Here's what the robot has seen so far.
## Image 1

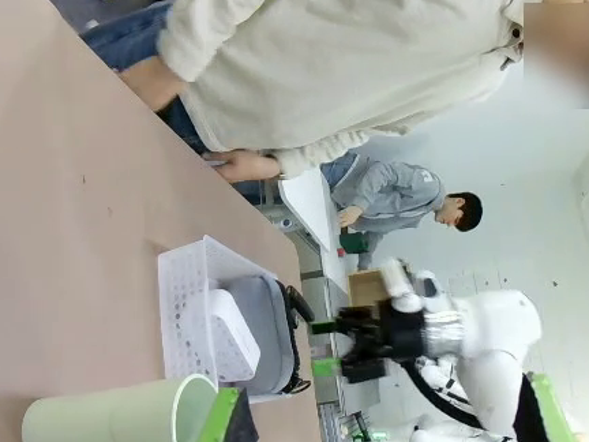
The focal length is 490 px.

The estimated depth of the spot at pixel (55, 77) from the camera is 47.1 cm.
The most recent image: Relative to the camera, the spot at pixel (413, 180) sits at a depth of 249.4 cm.
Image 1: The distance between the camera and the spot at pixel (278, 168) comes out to 96.5 cm.
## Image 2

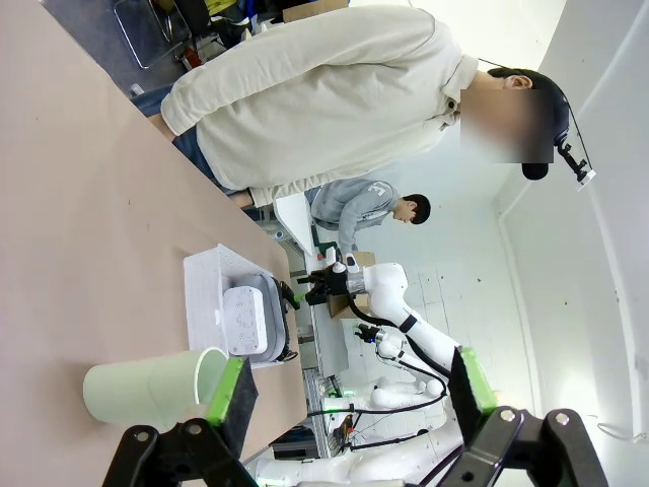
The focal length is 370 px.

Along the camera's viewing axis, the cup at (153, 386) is 29.5 cm out.
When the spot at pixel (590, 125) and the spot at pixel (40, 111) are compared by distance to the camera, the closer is the spot at pixel (40, 111).
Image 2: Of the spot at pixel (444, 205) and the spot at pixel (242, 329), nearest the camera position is the spot at pixel (242, 329).
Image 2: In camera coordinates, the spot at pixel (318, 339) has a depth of 201.0 cm.
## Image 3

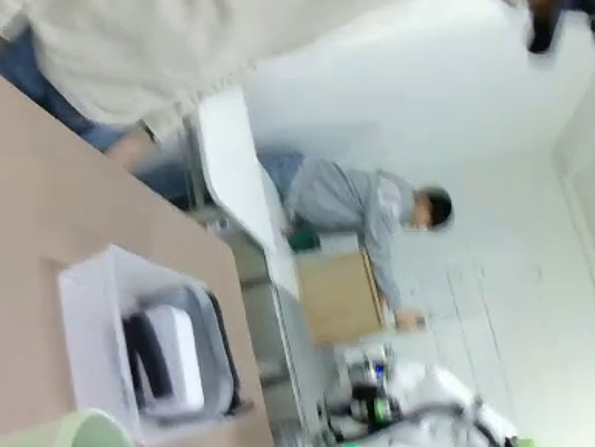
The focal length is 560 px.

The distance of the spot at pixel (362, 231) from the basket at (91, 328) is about 198.9 cm.
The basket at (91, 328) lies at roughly 54.2 cm from the camera.
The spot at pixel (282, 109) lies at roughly 275.0 cm from the camera.
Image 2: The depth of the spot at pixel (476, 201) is 362.1 cm.
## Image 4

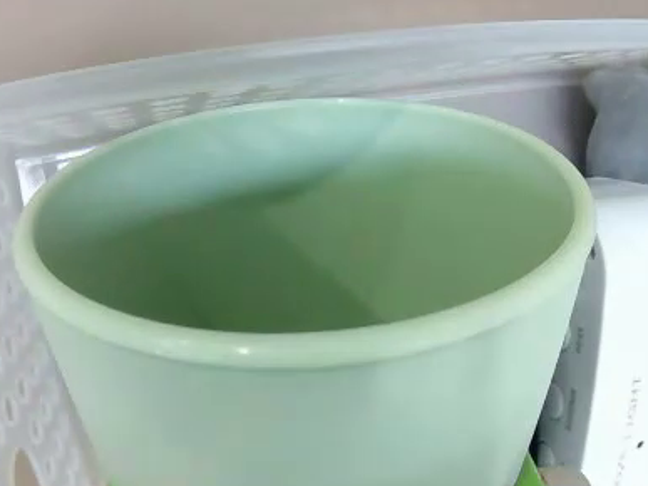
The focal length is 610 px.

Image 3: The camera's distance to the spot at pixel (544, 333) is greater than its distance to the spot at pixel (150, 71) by 247.3 cm.
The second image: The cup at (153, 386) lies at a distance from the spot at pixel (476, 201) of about 380.8 cm.
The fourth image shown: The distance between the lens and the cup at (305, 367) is 5.5 cm.
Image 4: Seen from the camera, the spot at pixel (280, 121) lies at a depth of 10.8 cm.
